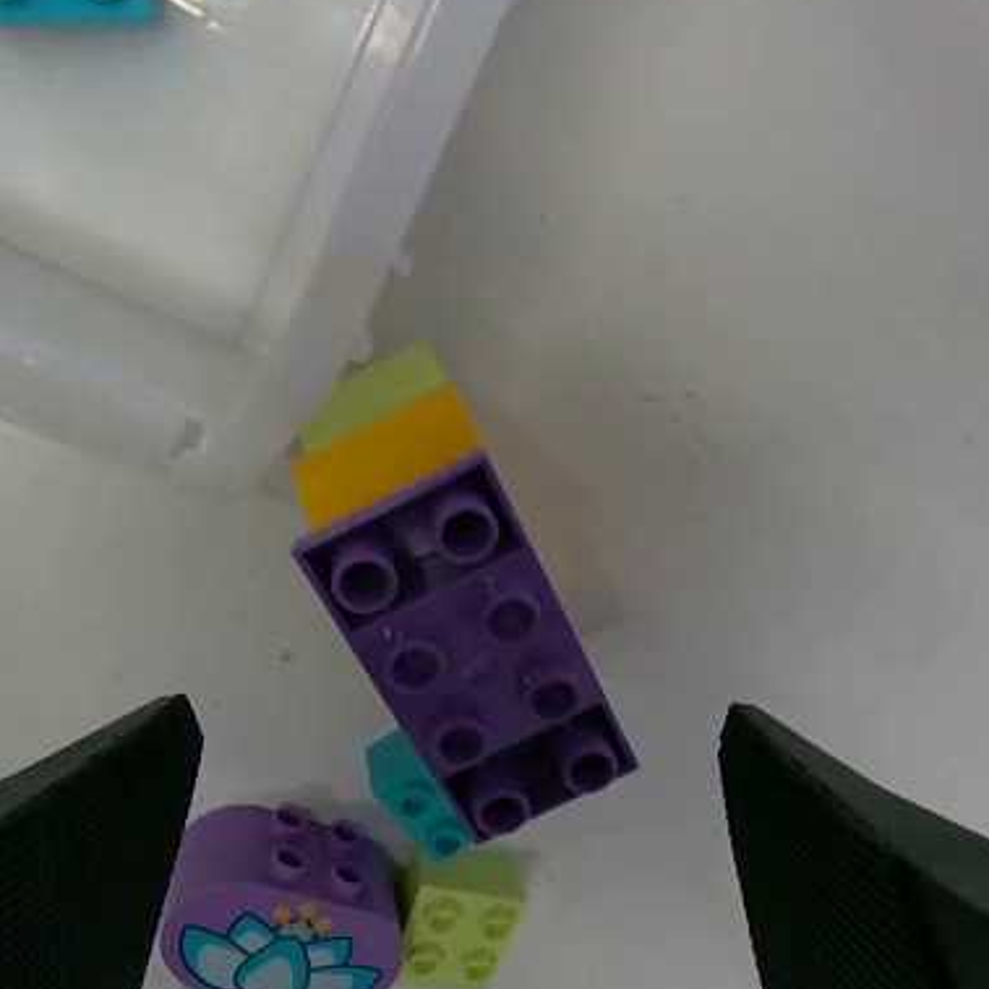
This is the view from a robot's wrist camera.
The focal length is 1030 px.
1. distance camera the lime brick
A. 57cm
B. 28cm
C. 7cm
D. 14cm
B
